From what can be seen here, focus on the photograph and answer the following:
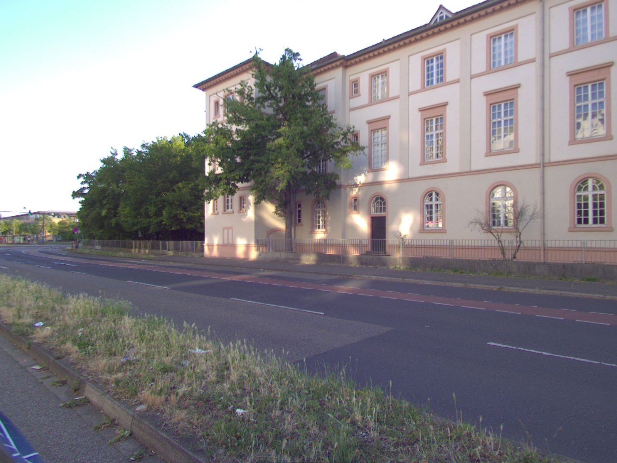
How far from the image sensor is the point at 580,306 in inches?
353

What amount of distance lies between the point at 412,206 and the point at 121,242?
115 feet

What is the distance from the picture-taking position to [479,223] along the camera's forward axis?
19.7 metres

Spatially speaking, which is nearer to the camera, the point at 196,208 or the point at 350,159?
the point at 350,159

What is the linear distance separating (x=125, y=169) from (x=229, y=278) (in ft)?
87.6

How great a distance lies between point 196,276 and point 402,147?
13850mm

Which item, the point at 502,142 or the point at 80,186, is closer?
the point at 502,142

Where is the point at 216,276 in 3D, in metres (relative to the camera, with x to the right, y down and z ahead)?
(-3.92, 1.85, 16.36)

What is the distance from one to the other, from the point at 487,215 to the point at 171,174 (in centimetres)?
2798

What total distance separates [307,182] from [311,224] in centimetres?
432

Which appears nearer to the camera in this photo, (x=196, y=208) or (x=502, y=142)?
(x=502, y=142)

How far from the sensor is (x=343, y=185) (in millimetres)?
25288

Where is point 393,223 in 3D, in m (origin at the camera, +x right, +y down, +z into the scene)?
(5.06, -0.47, 23.03)

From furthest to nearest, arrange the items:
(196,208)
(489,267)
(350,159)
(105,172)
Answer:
(105,172) > (196,208) > (350,159) > (489,267)

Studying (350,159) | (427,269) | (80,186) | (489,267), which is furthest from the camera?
(80,186)

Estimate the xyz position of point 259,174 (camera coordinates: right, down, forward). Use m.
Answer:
(-2.80, -3.16, 21.99)

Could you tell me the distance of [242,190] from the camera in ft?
85.1

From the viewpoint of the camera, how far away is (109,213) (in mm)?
37969

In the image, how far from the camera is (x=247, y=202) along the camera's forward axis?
84.2 ft

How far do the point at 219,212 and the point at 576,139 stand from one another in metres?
21.3

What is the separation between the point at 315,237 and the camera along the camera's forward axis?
26.6 meters

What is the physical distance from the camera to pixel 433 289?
12230mm

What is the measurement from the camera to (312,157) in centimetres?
2376
